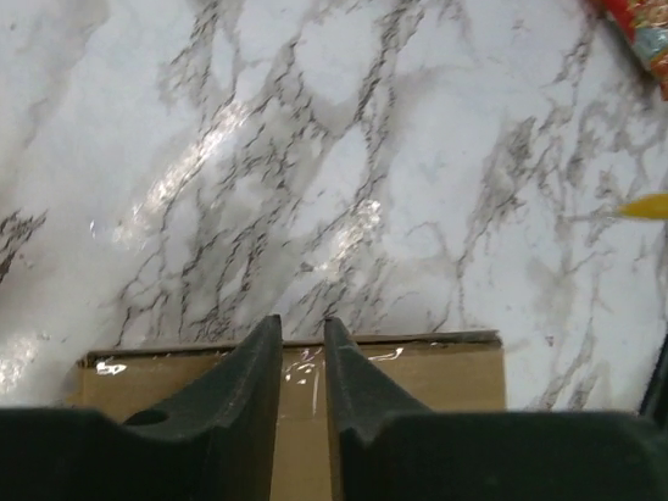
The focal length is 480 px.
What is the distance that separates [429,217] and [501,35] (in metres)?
0.150

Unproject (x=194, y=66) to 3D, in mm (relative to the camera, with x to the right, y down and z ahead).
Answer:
(-67, -88, 228)

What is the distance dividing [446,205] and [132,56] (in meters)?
0.187

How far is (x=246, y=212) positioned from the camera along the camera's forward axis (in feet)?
0.757

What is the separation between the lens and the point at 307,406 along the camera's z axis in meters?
0.179

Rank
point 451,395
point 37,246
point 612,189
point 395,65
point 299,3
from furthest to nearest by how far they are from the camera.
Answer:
point 612,189, point 395,65, point 299,3, point 451,395, point 37,246

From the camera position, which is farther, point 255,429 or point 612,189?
point 612,189

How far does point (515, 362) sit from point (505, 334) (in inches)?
0.77

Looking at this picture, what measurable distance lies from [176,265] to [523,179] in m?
0.236

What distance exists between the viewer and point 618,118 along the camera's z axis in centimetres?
38.9

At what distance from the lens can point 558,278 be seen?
0.332 m

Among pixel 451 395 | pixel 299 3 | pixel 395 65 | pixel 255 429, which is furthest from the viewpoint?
pixel 395 65

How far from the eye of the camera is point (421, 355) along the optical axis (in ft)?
0.663

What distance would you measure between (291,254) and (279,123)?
67 mm

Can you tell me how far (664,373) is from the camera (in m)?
0.378

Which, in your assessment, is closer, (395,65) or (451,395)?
(451,395)

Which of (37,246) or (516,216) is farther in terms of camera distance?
(516,216)

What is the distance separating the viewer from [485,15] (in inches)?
12.95

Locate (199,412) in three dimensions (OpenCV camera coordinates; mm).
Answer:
(-22, 26, 75)

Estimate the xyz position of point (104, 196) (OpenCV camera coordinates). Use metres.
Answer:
(-0.098, -0.023, 0.202)

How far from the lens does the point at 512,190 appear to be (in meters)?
0.320

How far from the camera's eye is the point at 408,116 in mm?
286

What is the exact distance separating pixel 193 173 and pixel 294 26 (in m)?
0.101
